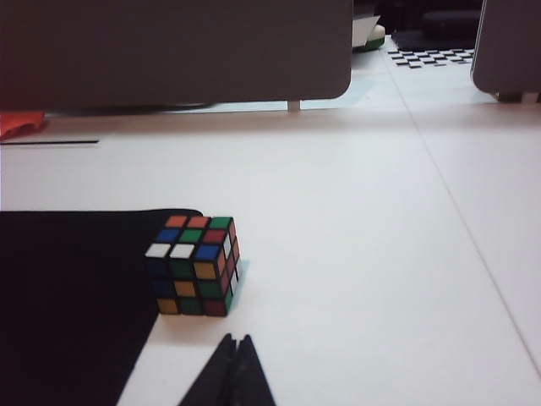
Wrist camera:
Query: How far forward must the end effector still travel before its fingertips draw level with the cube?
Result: Approx. 155mm.
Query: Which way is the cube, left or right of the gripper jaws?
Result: Left.
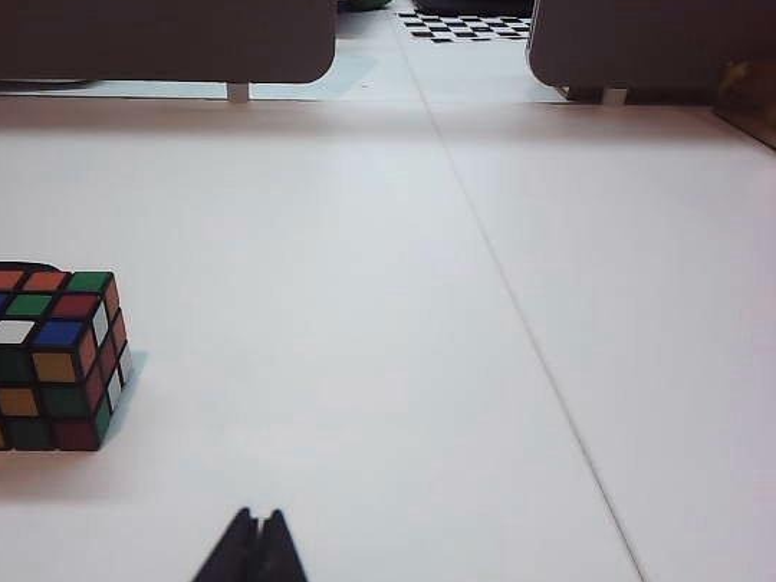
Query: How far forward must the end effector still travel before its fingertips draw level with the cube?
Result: Approx. 142mm.
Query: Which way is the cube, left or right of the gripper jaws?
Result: Left.
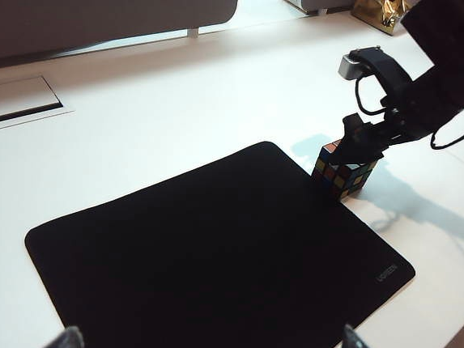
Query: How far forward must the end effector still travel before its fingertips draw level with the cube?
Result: Approx. 383mm.
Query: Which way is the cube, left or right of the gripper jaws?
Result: Right.
